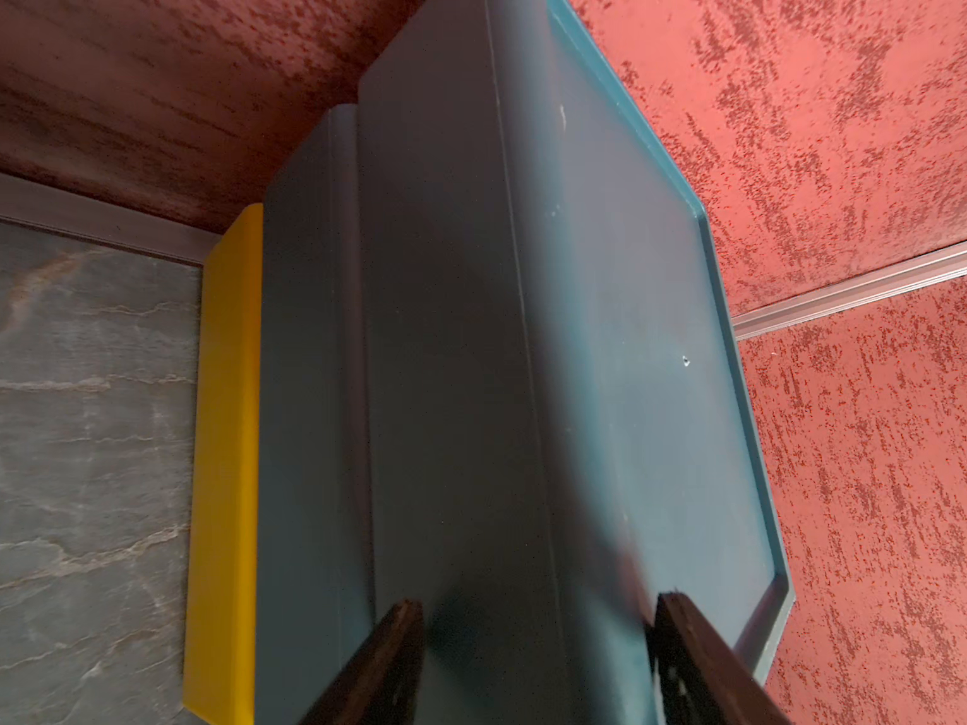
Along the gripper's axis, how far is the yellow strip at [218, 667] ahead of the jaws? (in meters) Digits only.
0.035
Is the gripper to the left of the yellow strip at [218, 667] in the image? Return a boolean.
false
